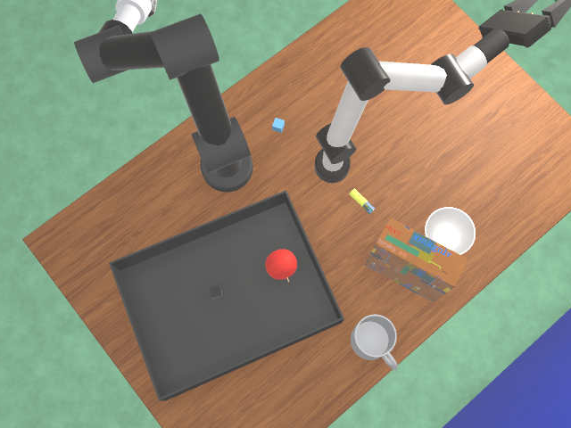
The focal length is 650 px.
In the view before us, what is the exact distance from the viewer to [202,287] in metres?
1.406

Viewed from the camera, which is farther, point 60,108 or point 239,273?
point 60,108

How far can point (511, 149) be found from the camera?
4.891 ft

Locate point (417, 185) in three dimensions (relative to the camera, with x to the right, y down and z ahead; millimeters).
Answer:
(300, -66, 1469)

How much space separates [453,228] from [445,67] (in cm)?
43.9

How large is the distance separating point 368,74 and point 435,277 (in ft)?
1.341

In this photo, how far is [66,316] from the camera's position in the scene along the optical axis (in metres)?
2.175

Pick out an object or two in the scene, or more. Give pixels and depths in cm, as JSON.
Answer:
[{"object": "box", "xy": [416, 261], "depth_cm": 121.8}, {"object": "battery", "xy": [361, 201], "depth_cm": 144.1}, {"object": "mug", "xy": [375, 339], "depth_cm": 137.0}, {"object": "bowl", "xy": [451, 229], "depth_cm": 143.5}]

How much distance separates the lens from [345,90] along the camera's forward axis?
1143 millimetres

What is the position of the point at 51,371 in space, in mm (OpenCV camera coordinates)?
(-762, 513, 2126)

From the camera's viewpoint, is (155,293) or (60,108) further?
(60,108)

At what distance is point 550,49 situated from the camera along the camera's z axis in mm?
2435

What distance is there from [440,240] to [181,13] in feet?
5.046

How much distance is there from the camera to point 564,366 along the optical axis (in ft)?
5.218

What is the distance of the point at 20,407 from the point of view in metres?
2.096

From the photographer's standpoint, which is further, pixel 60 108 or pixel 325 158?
pixel 60 108

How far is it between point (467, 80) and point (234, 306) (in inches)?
26.22

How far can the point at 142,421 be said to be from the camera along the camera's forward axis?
6.821 ft
